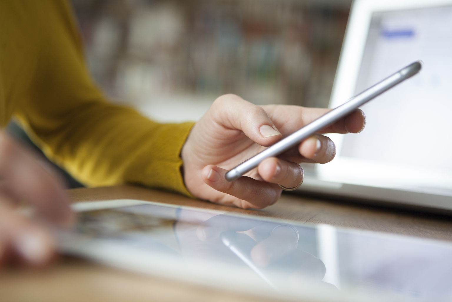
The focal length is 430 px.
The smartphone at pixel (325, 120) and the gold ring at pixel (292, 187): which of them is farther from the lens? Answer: gold ring
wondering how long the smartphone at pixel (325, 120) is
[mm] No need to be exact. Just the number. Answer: 131
